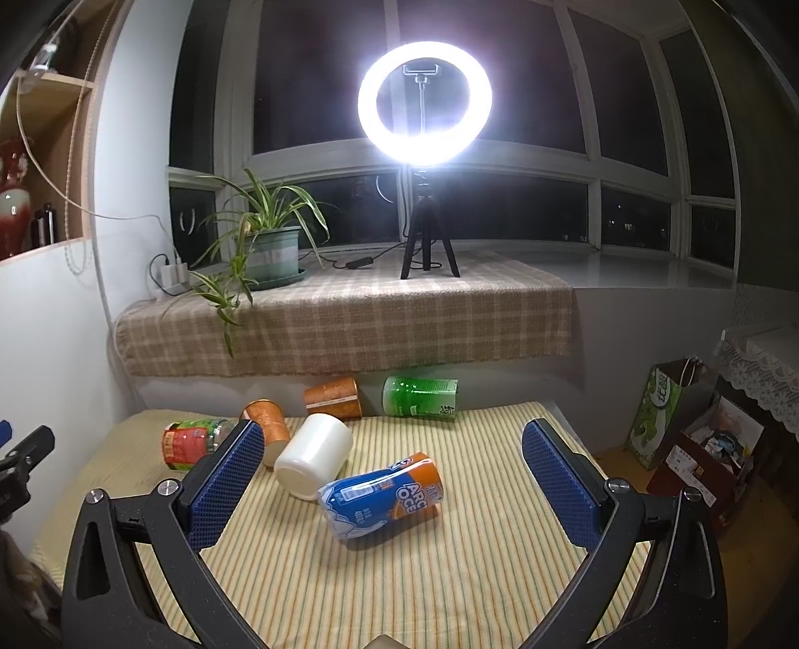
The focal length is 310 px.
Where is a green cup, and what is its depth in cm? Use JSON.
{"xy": [421, 397], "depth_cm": 45.7}
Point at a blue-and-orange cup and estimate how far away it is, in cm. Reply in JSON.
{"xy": [382, 499], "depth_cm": 26.8}
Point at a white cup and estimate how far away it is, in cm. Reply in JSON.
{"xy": [314, 457], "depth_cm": 31.7}
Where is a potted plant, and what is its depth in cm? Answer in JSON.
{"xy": [273, 250], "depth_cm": 55.7}
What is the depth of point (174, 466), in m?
0.305
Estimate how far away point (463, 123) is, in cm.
42.9
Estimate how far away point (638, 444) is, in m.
0.551
